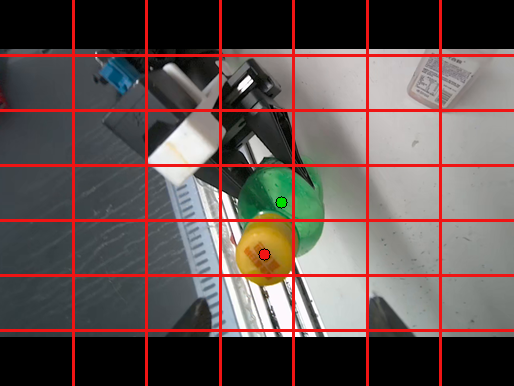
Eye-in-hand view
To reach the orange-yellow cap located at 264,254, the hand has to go left.
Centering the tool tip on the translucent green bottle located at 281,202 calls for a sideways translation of 0.006 m left.
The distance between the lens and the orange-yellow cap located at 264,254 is 0.125 m.
